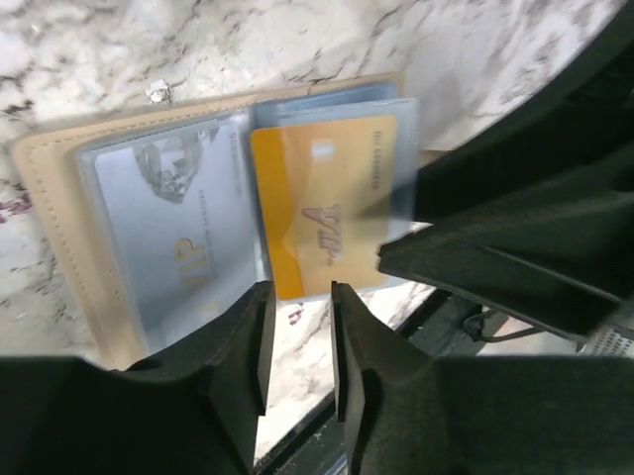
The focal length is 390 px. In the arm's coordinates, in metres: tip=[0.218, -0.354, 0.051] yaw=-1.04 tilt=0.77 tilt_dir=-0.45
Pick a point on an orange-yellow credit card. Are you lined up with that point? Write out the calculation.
Orange-yellow credit card: pixel (322, 213)
Going straight down, the gripper lands at: (262, 260)
Offset right in the image ~ 0.021 m
Offset up in the image ~ 0.022 m
Image right, in the arm's axes = (cos(yaw), sin(yaw)) = (cos(-1.04), sin(-1.04)) = (0.506, -0.862)
Image up, in the arm's axes = (-sin(yaw), cos(yaw)) = (0.862, 0.506)
Move = offset right * image right + offset up * image up = 0.021 * (0.506, -0.862) + 0.022 * (0.862, 0.506) = (0.030, -0.007) m
New position = tip + move = (0.218, -0.354) + (0.030, -0.007) = (0.248, -0.361) m
Distance to move = sqrt(0.030**2 + (-0.007)**2) = 0.031 m
Lined up (within 0.02 m)? 0.031 >= 0.02, so no
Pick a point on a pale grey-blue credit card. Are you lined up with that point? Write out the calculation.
Pale grey-blue credit card: pixel (168, 237)
Going straight down, the gripper lands at: (262, 260)
Offset right in the image ~ -0.039 m
Offset up in the image ~ 0.025 m
Image right, in the arm's axes = (cos(yaw), sin(yaw)) = (cos(-1.04), sin(-1.04)) = (0.506, -0.862)
Image up, in the arm's axes = (-sin(yaw), cos(yaw)) = (0.862, 0.506)
Move = offset right * image right + offset up * image up = -0.039 * (0.506, -0.862) + 0.025 * (0.862, 0.506) = (0.002, 0.046) m
New position = tip + move = (0.218, -0.354) + (0.002, 0.046) = (0.220, -0.308) m
Distance to move = sqrt(0.002**2 + 0.046**2) = 0.046 m
Lined up (within 0.02 m)? 0.046 >= 0.02, so no
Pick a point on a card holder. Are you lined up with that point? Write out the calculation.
Card holder: pixel (64, 205)
Going straight down, the gripper lands at: (262, 260)
Offset right in the image ~ -0.065 m
Offset up in the image ~ 0.044 m
Image right, in the arm's axes = (cos(yaw), sin(yaw)) = (cos(-1.04), sin(-1.04)) = (0.506, -0.862)
Image up, in the arm's axes = (-sin(yaw), cos(yaw)) = (0.862, 0.506)
Move = offset right * image right + offset up * image up = -0.065 * (0.506, -0.862) + 0.044 * (0.862, 0.506) = (0.005, 0.078) m
New position = tip + move = (0.218, -0.354) + (0.005, 0.078) = (0.223, -0.276) m
Distance to move = sqrt(0.005**2 + 0.078**2) = 0.078 m
Lined up (within 0.02 m)? 0.078 >= 0.02, so no
